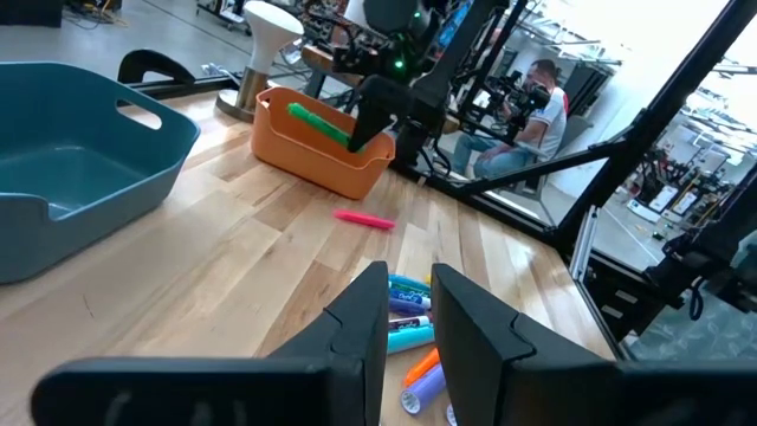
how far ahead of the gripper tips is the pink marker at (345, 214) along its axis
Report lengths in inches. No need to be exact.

15 inches.

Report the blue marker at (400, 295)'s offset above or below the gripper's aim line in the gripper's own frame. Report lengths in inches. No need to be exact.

It's 6 inches down in the gripper's frame.

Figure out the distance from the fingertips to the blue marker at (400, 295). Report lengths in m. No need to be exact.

Approximately 0.29 meters.

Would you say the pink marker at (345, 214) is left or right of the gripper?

Should be left.

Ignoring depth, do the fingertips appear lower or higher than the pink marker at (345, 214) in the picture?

In the picture, the fingertips appear lower than the pink marker at (345, 214).

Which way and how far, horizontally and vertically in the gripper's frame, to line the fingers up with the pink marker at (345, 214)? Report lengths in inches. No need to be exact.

You'd move 2 inches left and 4 inches down.

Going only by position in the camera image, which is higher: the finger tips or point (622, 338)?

The finger tips are higher in the camera image.

